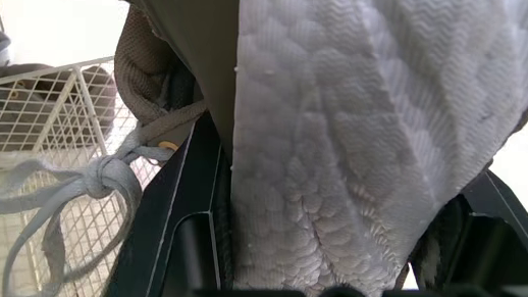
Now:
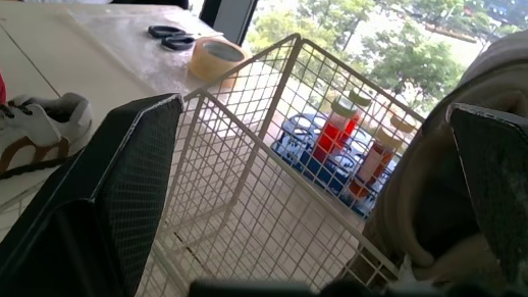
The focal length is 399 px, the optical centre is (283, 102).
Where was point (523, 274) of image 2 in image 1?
on the gripper
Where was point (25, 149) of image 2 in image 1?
out of view
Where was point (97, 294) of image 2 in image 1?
on the gripper
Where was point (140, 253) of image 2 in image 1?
on the gripper
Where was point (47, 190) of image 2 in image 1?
on the gripper
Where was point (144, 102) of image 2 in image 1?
on the gripper
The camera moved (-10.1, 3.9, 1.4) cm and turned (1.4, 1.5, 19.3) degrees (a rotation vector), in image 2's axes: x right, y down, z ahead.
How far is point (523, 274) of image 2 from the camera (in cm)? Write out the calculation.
In image 1: it moves with the camera, so can't triangulate
Depth ≈ 7.0 cm
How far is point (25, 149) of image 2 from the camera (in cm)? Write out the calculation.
In image 1: out of view, so can't triangulate
Depth ≈ 35.0 cm
